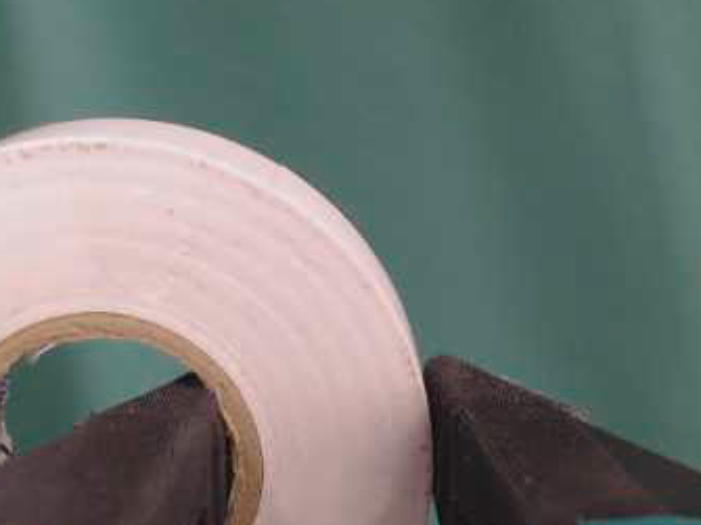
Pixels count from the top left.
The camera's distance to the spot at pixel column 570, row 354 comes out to 25 centimeters.
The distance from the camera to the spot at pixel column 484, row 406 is 12 centimeters.
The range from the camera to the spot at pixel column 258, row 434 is 13 centimeters.
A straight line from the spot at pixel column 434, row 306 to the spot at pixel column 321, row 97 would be 5 centimeters long.
